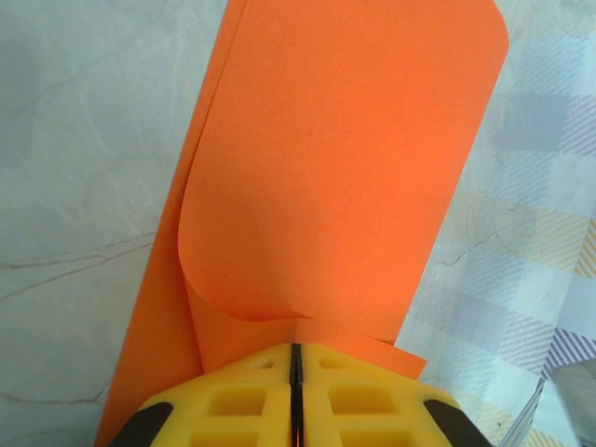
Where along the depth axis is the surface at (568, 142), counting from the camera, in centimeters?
The depth is 26.8 centimeters.
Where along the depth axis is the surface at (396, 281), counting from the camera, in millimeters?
Approximately 125 millimeters.
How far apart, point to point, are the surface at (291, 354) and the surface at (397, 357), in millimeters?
Straight line: 74 millimeters.
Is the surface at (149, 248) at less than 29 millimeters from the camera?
No.
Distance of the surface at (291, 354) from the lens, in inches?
3.2 inches.
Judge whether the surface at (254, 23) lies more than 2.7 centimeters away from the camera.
Yes.
